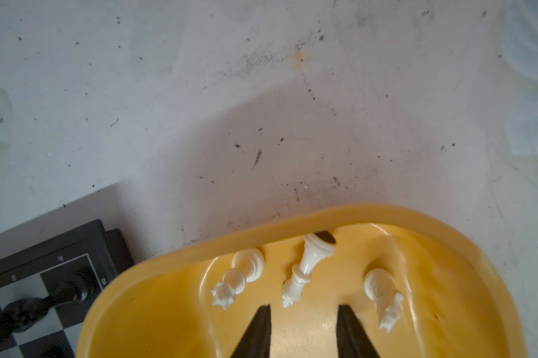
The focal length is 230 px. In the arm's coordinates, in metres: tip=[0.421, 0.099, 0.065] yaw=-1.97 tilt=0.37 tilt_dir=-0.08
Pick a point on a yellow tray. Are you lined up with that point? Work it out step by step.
Yellow tray: at (156, 333)
Spot straight below the gripper: (308, 274)
Error right in the image ≈ -0.075 m
Error up in the image ≈ -0.022 m
Image right, in the arm's axes = (cos(yaw), sin(yaw)) = (cos(-1.97), sin(-1.97)) = (-0.389, -0.921)
Image up, in the arm's axes = (-sin(yaw), cos(yaw)) = (0.921, -0.389)
Move = error right × image right + error up × image up = -0.075 × (-0.389, -0.921) + (-0.022) × (0.921, -0.389) = (0.009, 0.078) m
Target = tip + move = (0.421, 0.099) + (0.009, 0.078) = (0.430, 0.177) m
Length of the move = √(0.009² + 0.078²) = 0.079 m
Lined up (within 0.02 m)? 0.079 ≥ 0.02, so no
